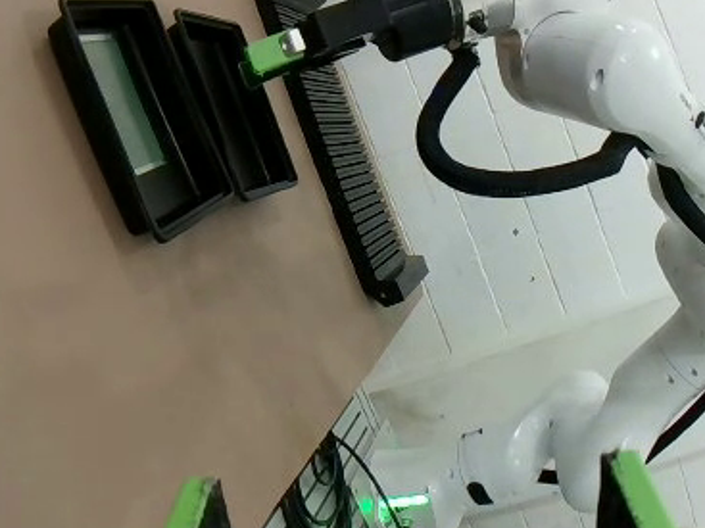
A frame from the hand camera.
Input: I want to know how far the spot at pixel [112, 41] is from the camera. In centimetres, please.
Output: 52.3 centimetres
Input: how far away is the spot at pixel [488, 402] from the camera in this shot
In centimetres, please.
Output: 210.5 centimetres
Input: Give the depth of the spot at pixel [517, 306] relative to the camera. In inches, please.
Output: 81.3 inches
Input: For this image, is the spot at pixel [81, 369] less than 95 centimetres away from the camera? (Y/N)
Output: Y
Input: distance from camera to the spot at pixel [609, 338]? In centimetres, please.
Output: 195.9 centimetres
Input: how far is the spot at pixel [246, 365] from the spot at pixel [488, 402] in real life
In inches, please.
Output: 65.0 inches
